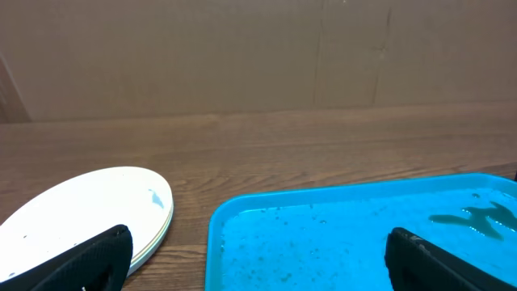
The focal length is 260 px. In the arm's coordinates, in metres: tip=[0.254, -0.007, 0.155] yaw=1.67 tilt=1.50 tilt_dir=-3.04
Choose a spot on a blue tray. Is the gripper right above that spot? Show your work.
Blue tray: at (364, 234)
Going straight down, the gripper lands: below the image
Gap right in the image ≈ 0.117 m
Gap up in the image ≈ 0.140 m
Image right, in the arm's axes = (cos(yaw), sin(yaw)) = (cos(1.67), sin(1.67)) = (-0.099, 0.995)
Image up, in the arm's axes = (-sin(yaw), cos(yaw)) = (-0.995, -0.099)
Move = gap right × image right + gap up × image up = 0.117 × (-0.099, 0.995) + 0.140 × (-0.995, -0.099) = (-0.151, 0.103) m
New position = tip + move = (0.254, -0.007) + (-0.151, 0.103) = (0.103, 0.096) m
Distance to move = √((-0.151)² + 0.103²) = 0.183 m
Lined up (within 0.02 m)? 0.183 ≥ 0.02, so no
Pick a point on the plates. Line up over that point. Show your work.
Plates: at (89, 201)
Going straight down, the gripper lands: below the image
Gap right in the image ≈ -0.222 m
Gap up in the image ≈ 0.190 m
Image right, in the arm's axes = (cos(yaw), sin(yaw)) = (cos(1.67), sin(1.67)) = (-0.099, 0.995)
Image up, in the arm's axes = (-sin(yaw), cos(yaw)) = (-0.995, -0.099)
Move = gap right × image right + gap up × image up = -0.222 × (-0.099, 0.995) + 0.190 × (-0.995, -0.099) = (-0.167, -0.240) m
New position = tip + move = (0.254, -0.007) + (-0.167, -0.240) = (0.087, -0.247) m
Distance to move = √((-0.167)² + (-0.240)²) = 0.292 m
Lined up already (within 0.02 m)? 0.292 ≥ 0.02, so no
